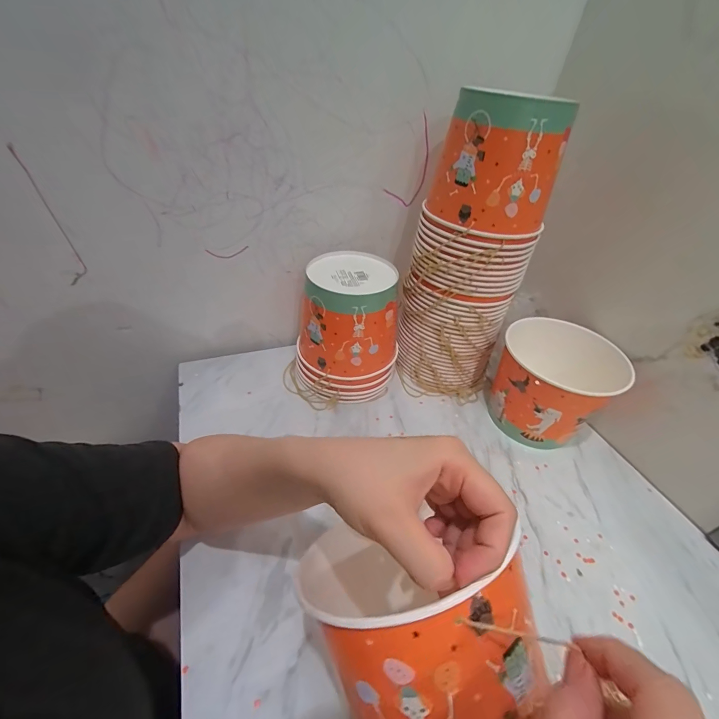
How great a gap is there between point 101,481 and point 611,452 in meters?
0.630

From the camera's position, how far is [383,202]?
0.555 m

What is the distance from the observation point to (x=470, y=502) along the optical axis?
0.637 ft

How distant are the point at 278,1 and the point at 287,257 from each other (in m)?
0.290

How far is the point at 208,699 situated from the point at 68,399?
1.670 ft

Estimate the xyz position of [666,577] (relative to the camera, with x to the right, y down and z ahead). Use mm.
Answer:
(344, 244, 395)

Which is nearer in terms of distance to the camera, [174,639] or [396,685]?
[396,685]

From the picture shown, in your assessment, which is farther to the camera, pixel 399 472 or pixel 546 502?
pixel 546 502

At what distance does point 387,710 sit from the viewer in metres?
0.194

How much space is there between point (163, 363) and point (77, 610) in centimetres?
40.3

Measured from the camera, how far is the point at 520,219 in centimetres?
41.6

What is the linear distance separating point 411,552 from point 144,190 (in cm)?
50.5

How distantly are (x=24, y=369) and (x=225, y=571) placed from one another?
17.76 inches

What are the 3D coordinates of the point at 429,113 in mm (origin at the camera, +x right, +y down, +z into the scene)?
(96, -339, 487)

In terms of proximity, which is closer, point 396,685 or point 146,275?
point 396,685

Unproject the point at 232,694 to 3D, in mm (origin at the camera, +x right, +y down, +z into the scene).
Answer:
(-107, 282, 296)

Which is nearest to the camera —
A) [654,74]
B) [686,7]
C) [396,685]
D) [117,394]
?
[396,685]

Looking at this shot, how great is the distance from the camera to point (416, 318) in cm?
53.4

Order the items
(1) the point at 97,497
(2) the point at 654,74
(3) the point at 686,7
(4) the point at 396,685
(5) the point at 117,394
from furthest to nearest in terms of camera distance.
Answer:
1. (5) the point at 117,394
2. (2) the point at 654,74
3. (3) the point at 686,7
4. (1) the point at 97,497
5. (4) the point at 396,685

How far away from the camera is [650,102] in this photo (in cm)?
42.4

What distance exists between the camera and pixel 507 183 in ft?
1.285

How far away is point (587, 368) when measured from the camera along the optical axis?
20.91 inches

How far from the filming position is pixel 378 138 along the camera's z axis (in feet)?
1.623
